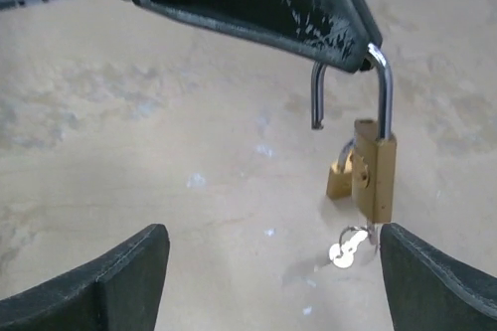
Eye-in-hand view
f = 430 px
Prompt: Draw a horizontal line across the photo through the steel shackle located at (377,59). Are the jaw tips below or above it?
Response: Below.

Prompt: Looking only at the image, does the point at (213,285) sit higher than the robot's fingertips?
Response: No.

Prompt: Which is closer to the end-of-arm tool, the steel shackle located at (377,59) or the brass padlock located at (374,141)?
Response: The brass padlock.

